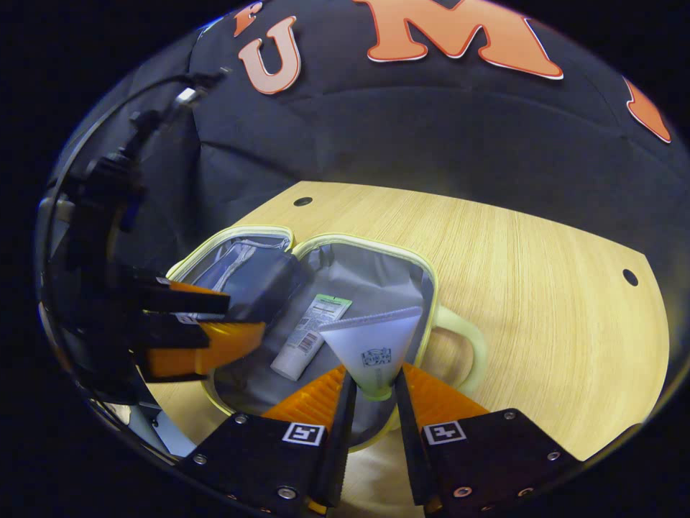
What distance separates pixel (550, 295) from the camera?
254 millimeters
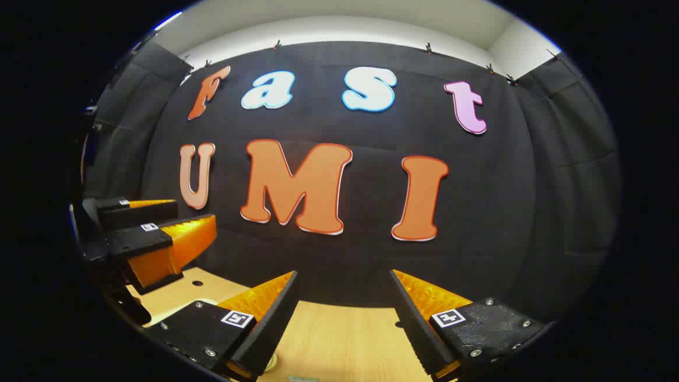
What distance separates pixel (194, 172) from the camera?
596 millimeters
